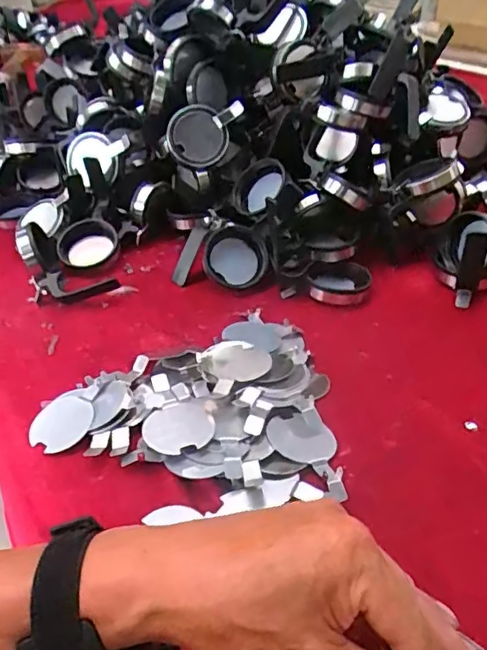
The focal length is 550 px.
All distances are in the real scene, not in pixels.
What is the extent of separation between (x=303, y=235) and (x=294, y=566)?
449mm

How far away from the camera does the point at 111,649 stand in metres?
0.24

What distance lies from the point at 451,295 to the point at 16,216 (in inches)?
22.44

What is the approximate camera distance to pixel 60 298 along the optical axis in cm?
60.2

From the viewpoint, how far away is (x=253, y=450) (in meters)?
0.43

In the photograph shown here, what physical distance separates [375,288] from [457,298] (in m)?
0.09

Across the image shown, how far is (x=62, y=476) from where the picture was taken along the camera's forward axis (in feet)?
1.39

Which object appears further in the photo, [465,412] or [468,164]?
[468,164]

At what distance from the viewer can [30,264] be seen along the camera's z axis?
0.61 meters

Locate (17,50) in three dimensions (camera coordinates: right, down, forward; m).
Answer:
(-0.611, -0.741, 1.485)

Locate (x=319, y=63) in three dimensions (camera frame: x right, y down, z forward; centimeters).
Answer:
(9.0, -31.3, 66.5)

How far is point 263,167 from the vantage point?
0.68 m

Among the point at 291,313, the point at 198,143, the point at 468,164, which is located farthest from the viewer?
the point at 468,164

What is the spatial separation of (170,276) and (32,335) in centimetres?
17.5

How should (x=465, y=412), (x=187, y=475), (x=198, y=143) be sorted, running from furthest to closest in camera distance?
(x=198, y=143) > (x=465, y=412) > (x=187, y=475)

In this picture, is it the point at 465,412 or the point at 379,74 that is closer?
the point at 465,412

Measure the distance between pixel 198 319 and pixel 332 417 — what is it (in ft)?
0.61

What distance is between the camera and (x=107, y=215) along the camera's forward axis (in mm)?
702

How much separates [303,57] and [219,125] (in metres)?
0.13

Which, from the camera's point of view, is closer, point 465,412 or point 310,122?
point 465,412

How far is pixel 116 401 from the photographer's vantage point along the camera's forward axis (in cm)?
46.8

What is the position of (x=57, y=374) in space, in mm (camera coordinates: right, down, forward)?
(-173, 46, 510)

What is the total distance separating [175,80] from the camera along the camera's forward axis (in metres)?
0.69
